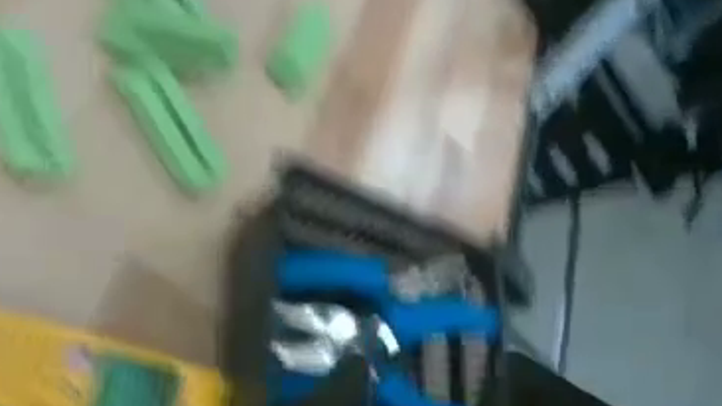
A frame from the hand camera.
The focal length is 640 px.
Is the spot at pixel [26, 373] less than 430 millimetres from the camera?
Yes
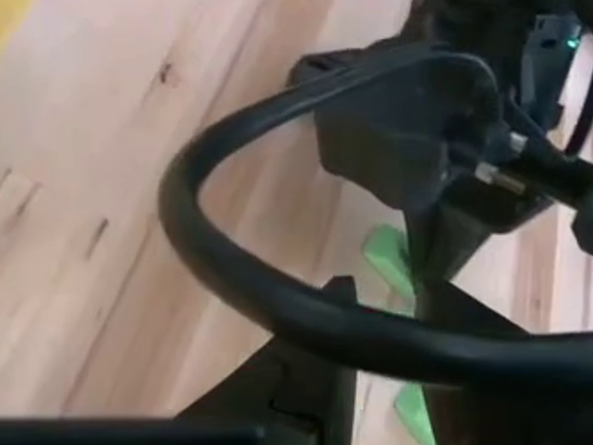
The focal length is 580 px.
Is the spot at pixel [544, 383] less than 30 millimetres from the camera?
No
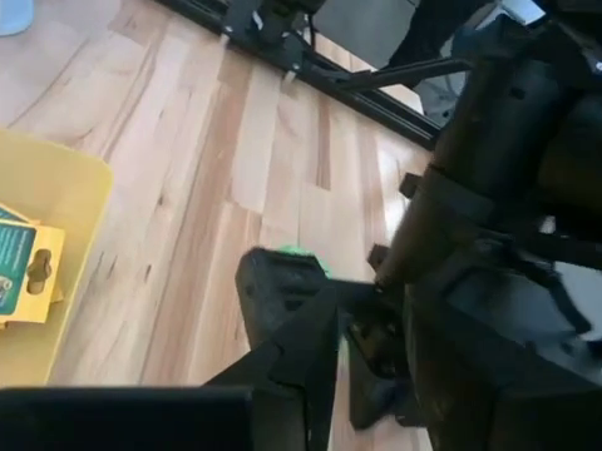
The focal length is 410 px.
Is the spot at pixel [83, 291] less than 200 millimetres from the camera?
No
